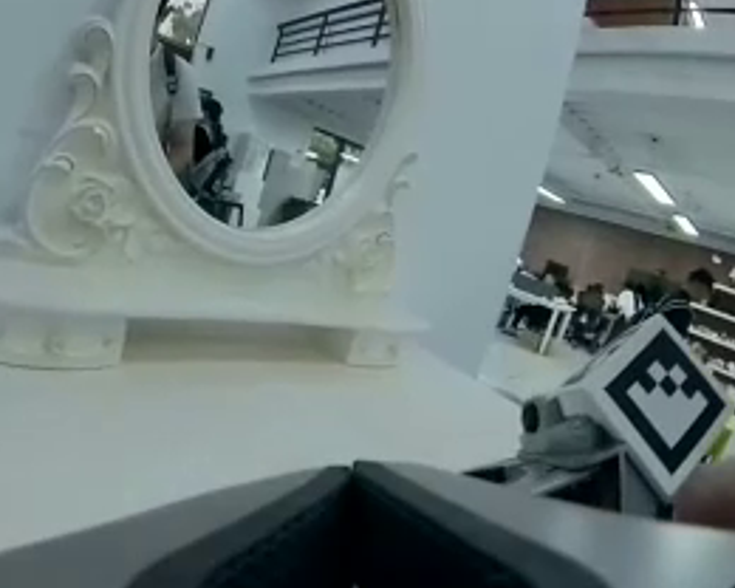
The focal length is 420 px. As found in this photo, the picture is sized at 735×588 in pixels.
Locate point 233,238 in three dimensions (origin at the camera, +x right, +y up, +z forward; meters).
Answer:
(-0.211, 0.085, 0.646)

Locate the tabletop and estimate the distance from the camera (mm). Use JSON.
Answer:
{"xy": [154, 433], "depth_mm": 410}

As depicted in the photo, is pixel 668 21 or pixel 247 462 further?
pixel 668 21

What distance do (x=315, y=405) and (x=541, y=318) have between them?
5.770m

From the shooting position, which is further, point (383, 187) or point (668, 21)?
point (668, 21)

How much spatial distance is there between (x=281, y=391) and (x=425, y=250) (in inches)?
19.52

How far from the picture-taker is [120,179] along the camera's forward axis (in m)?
0.506

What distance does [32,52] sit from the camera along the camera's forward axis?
0.405 m

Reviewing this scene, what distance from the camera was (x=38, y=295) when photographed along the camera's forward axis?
0.404m

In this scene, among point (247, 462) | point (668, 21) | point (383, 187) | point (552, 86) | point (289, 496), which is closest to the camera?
point (289, 496)

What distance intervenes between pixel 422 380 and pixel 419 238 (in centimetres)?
30.9

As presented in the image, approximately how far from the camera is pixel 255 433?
1.566 ft

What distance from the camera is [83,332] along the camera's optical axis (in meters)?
0.439

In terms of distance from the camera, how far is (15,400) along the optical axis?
361 millimetres

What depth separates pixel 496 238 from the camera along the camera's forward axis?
1139 mm

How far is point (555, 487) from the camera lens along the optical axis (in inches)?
7.01

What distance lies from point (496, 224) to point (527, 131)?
0.272 metres

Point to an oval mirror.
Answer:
[267,63]

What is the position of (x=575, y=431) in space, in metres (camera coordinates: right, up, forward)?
(0.105, -0.071, 0.204)
